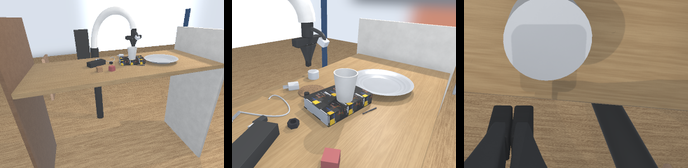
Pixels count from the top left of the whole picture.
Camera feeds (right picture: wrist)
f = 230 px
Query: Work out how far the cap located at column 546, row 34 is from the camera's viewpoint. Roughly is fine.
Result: approx. 11 centimeters
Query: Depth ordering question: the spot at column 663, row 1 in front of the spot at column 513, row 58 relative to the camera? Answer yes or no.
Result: no
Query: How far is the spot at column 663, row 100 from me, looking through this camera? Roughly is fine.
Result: approx. 19 centimeters
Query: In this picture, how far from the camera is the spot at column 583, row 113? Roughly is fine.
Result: approx. 131 centimeters
